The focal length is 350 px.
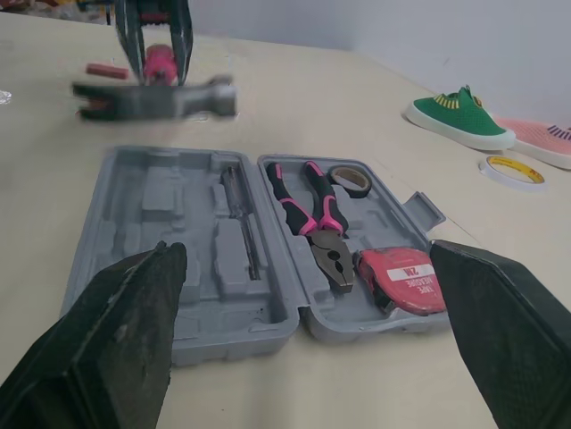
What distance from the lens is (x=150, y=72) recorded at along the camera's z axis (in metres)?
0.246

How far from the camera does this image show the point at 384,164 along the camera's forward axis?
1.353 feet

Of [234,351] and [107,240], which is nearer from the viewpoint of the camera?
[234,351]

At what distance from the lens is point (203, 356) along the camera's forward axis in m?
0.166

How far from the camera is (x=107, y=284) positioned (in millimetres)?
67

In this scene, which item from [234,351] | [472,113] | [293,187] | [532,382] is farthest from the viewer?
[472,113]

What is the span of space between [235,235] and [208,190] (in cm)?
6.3

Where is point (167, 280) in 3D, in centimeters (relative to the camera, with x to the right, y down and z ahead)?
(-2.9, 1.6, 8.5)

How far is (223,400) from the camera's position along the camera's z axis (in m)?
0.159

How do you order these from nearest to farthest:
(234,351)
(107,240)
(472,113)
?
1. (234,351)
2. (107,240)
3. (472,113)

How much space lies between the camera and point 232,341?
0.546ft

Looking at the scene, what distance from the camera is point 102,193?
235 millimetres

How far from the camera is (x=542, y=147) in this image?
59.1 centimetres

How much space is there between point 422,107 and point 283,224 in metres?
0.453

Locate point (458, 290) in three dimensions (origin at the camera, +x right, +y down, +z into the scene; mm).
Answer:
(42, 18, 85)

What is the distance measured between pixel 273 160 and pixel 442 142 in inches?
13.39

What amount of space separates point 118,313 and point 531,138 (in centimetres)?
71.5

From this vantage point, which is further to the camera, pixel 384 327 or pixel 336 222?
pixel 336 222

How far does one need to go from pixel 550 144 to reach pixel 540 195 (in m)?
0.209

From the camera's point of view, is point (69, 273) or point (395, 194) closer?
point (69, 273)

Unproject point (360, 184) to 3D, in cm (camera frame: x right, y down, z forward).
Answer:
(6.9, -2.8, 33.3)

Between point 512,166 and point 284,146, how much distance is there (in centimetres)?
36.3

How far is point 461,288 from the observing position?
0.083 meters
